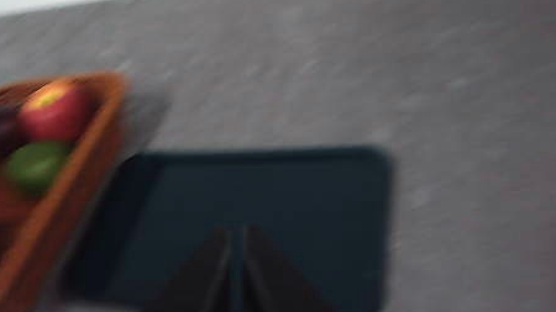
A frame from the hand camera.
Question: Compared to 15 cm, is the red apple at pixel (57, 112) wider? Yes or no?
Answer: No.

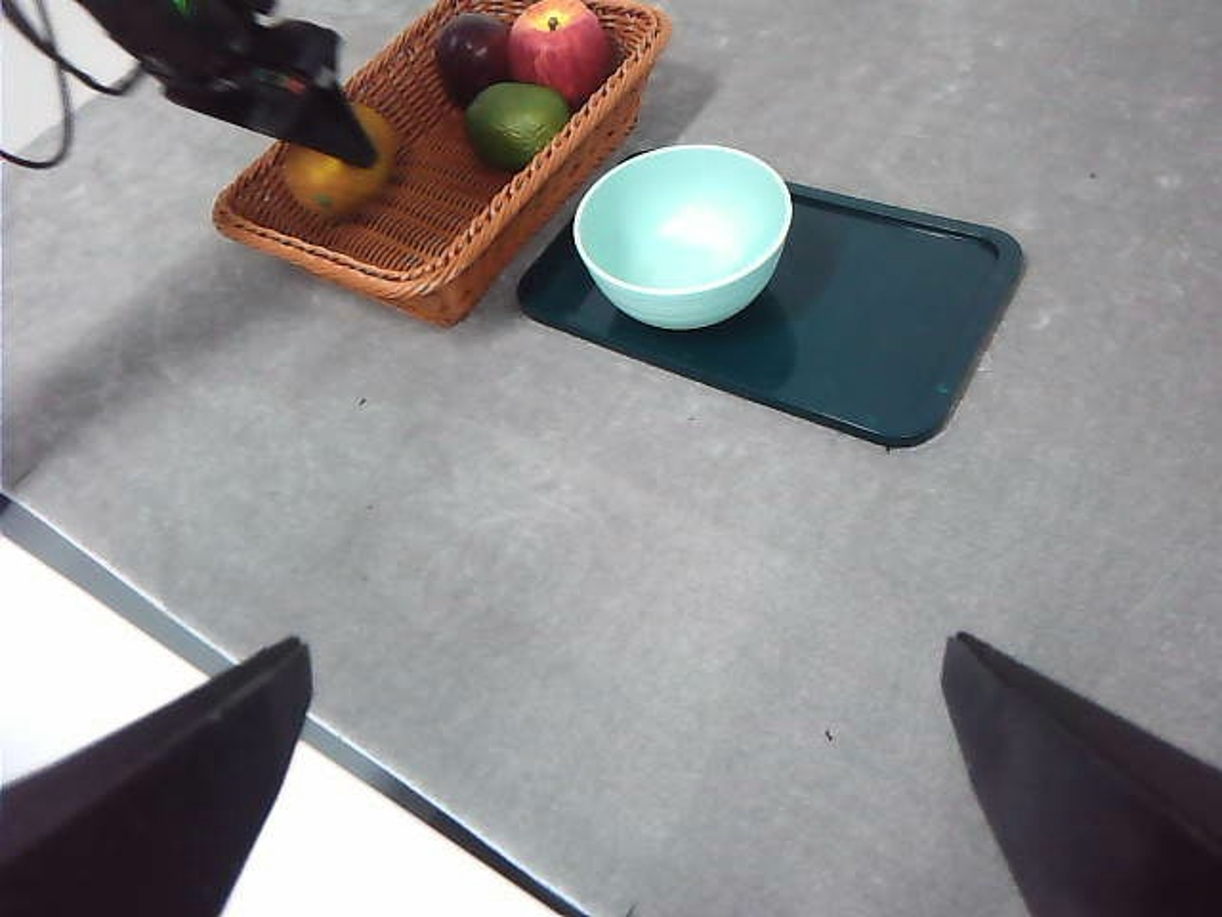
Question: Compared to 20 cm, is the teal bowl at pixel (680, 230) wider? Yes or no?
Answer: No.

